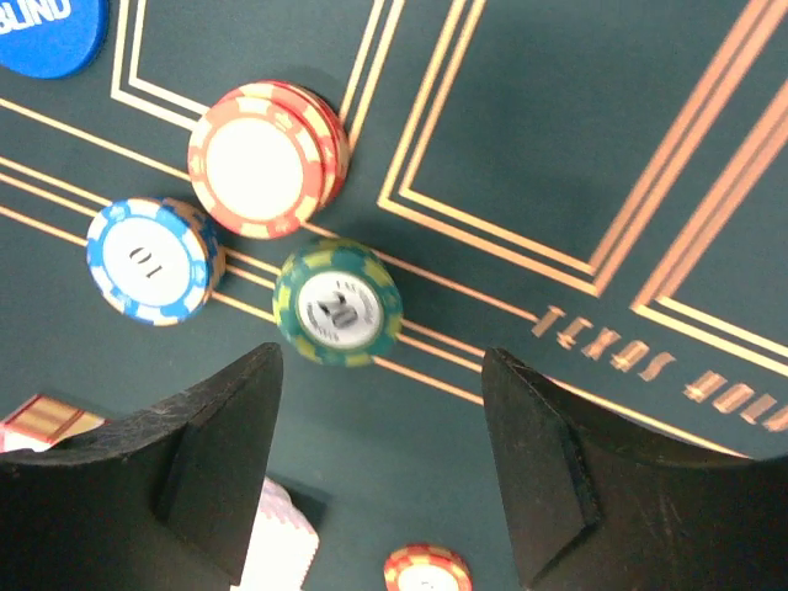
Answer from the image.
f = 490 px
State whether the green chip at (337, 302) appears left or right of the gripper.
Left.

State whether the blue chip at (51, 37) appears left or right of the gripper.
Left.

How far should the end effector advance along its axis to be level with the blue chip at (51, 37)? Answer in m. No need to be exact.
About 0.07 meters.

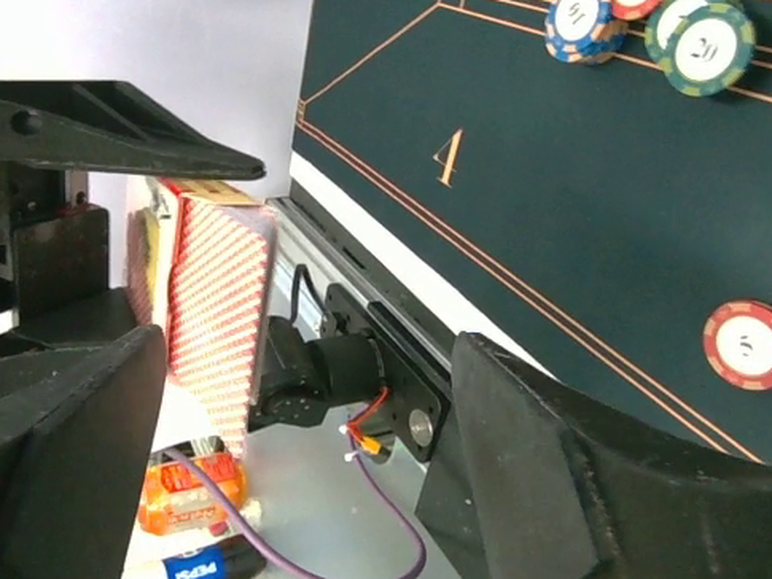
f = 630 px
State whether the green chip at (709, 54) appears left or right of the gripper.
Right.

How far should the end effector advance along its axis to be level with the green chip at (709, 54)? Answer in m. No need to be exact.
About 0.17 meters.

